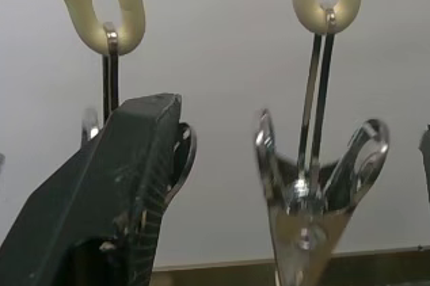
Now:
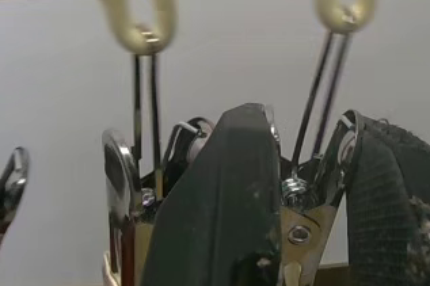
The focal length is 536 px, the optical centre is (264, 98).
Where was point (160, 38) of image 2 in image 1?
moved
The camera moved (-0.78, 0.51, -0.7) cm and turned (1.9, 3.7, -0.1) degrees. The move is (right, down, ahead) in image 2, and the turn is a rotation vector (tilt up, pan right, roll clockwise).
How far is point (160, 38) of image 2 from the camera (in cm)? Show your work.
In image 1: it moved, so can't triangulate
Depth by eye ≈ 14.7 cm
